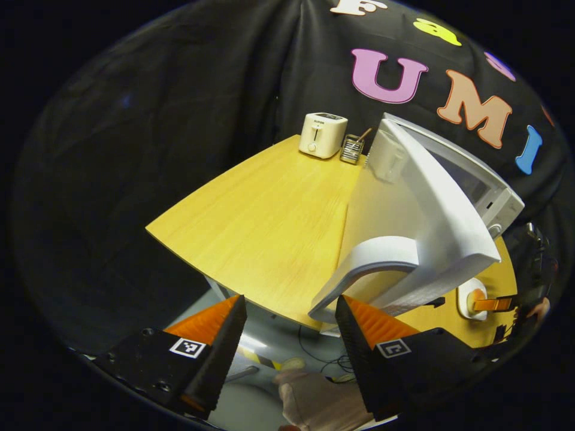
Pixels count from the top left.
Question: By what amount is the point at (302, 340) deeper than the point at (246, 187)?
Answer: Approximately 39.6 cm

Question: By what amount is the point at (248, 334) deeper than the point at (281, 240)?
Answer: Approximately 51.6 cm

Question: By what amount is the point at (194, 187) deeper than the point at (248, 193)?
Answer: Approximately 15.2 cm

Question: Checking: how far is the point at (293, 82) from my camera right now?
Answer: Approximately 69.4 cm

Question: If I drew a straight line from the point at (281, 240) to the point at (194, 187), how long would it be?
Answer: Approximately 42.4 cm

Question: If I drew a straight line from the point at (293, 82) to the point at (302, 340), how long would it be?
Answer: Approximately 151.3 cm

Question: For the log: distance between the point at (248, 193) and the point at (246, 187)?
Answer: Approximately 2.8 cm

